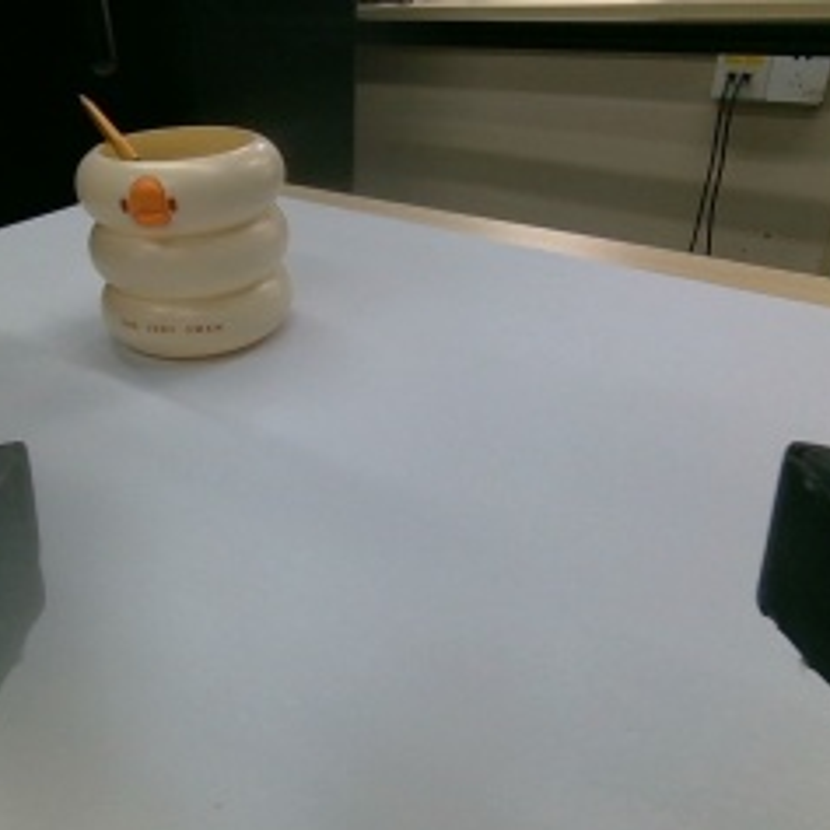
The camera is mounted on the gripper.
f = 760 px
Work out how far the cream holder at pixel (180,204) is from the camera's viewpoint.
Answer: 34.2 centimeters.
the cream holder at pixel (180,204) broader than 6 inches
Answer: No.
